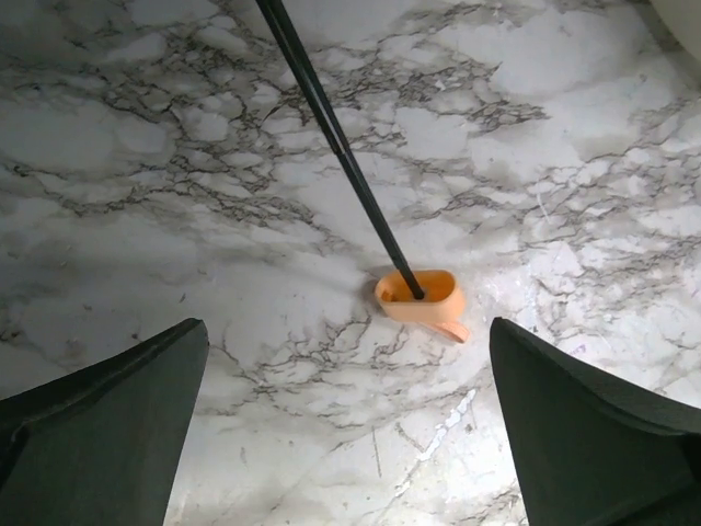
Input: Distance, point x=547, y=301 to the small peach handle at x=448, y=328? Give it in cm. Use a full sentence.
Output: The real-world distance between point x=547, y=301 and the small peach handle at x=448, y=328 is approximately 8.5 centimetres.
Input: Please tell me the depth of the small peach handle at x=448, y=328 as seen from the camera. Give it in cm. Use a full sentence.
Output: Relative to the camera, the small peach handle at x=448, y=328 sits at a depth of 31.1 centimetres.
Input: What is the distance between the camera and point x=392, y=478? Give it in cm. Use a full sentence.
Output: Point x=392, y=478 appears at a camera distance of 30.0 centimetres.
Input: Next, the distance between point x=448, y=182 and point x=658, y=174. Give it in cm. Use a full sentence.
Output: Measured in 3D, the distance from point x=448, y=182 to point x=658, y=174 is 18.4 centimetres.
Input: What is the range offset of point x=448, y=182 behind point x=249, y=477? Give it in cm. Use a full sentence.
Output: With point x=249, y=477 set to zero depth, point x=448, y=182 sits at 5.7 centimetres.
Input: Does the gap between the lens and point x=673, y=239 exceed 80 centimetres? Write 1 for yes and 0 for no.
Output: 0
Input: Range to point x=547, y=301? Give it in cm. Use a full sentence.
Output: The camera is separated from point x=547, y=301 by 34.0 centimetres.
